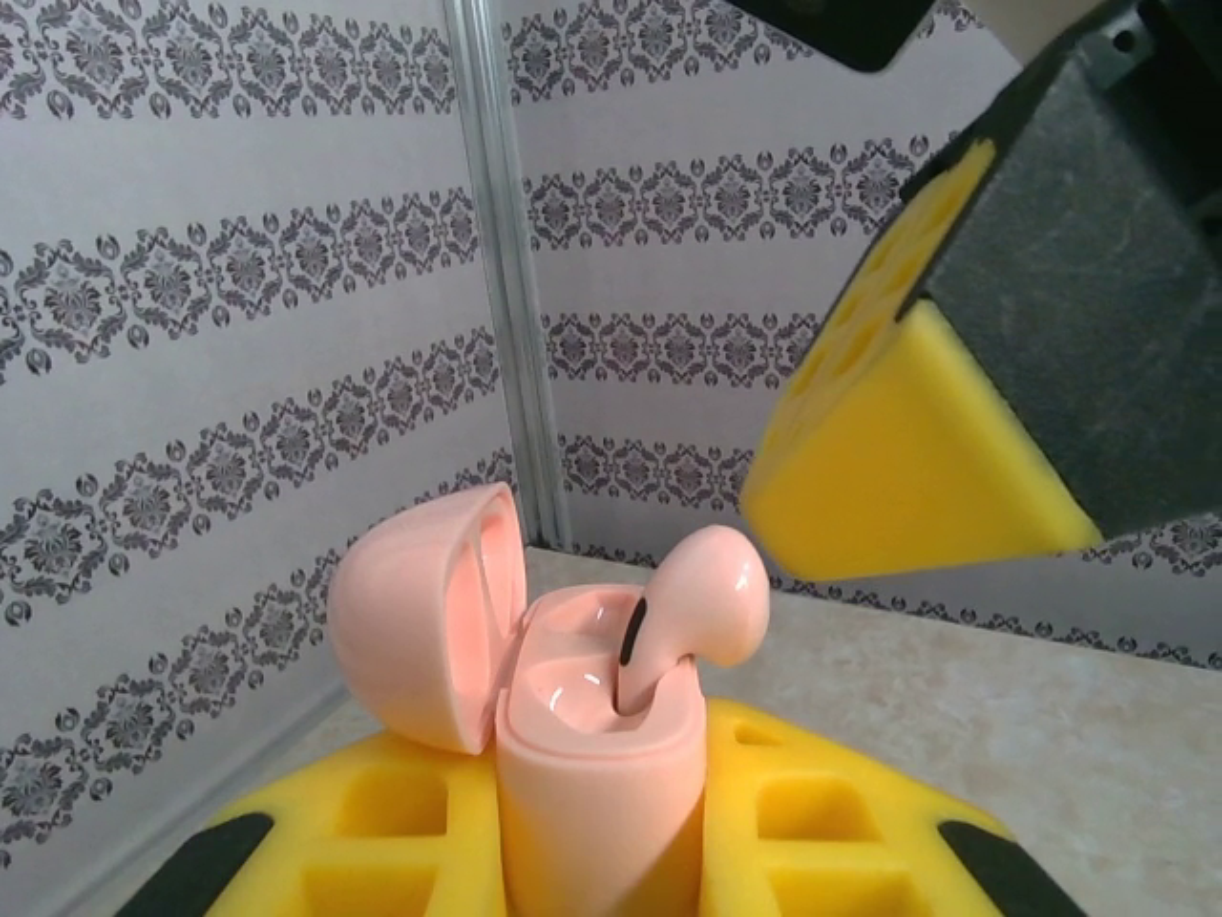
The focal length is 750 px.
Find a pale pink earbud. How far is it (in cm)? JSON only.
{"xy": [701, 606], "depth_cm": 7.8}
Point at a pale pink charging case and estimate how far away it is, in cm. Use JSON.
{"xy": [443, 650], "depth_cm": 6.6}
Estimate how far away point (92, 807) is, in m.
0.47
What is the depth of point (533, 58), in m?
0.68
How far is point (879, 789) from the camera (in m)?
0.07
